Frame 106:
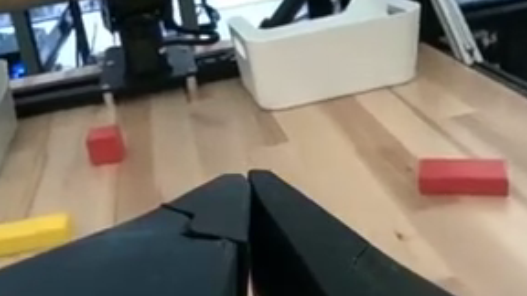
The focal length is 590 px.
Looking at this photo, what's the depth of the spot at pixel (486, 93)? ~0.619 meters
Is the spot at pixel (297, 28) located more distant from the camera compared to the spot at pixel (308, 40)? yes
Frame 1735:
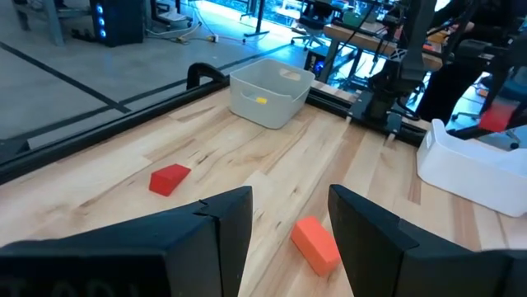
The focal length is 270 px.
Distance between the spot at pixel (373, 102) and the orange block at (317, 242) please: ~0.438 meters
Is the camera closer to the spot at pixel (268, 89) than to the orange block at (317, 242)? no
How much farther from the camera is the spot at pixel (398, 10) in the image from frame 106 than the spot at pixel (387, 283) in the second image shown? 0.616 meters
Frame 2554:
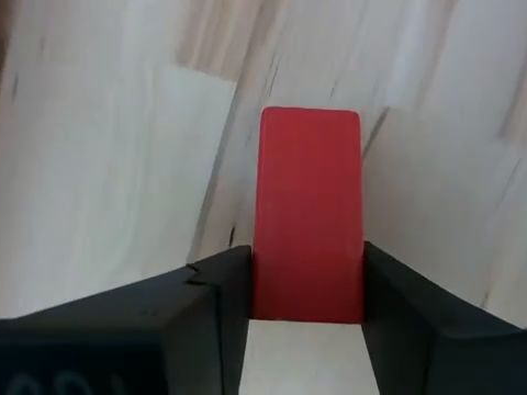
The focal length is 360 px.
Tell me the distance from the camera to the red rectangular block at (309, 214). ~0.098 meters
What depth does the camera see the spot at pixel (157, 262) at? ~0.118 meters
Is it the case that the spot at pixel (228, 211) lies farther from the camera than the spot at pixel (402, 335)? yes
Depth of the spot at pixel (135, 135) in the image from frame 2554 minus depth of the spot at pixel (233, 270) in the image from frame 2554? ~0.034 meters
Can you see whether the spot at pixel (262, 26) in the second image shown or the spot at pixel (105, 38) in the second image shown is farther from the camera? the spot at pixel (262, 26) in the second image shown
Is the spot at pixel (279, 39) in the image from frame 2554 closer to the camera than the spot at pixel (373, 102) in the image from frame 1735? yes
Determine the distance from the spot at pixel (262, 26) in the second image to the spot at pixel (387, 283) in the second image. ~5.166 meters
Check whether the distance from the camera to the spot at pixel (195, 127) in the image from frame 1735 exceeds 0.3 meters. yes
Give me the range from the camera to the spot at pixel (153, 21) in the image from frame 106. ~0.721 meters
